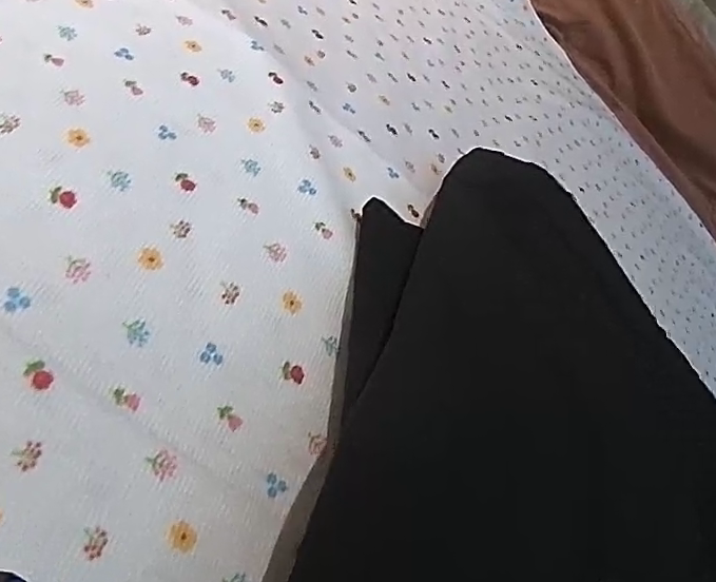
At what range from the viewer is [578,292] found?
325 millimetres

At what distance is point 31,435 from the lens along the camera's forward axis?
0.127 m

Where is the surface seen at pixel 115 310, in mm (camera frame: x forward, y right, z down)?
(159, -62, 4)

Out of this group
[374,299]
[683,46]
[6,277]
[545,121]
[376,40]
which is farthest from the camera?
[683,46]

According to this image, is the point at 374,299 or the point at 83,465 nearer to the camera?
the point at 83,465

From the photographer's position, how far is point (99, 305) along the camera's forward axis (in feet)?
0.512

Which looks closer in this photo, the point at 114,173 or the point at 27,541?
the point at 27,541

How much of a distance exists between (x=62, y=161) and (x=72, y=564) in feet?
0.362

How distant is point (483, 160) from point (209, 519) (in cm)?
25.0

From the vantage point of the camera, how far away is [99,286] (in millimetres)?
159

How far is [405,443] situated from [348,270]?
0.067m

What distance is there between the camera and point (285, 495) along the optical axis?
16.6cm

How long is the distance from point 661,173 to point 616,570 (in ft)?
2.035

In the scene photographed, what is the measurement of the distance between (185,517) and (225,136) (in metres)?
0.135

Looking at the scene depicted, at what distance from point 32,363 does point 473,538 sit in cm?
13.8

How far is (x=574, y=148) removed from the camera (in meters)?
0.534

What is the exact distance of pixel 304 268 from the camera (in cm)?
21.3

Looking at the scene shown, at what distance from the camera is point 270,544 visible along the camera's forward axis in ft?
0.508

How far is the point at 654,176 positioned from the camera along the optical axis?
0.685 metres

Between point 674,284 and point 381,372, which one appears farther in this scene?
point 674,284

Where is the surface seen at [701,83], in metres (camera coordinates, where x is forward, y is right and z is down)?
(0.748, 0.456, -0.289)

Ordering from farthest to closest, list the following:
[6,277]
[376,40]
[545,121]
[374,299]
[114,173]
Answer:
[545,121] > [376,40] > [374,299] > [114,173] > [6,277]

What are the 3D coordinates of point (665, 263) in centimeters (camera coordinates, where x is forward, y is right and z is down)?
(56.2, 28.9, -3.5)
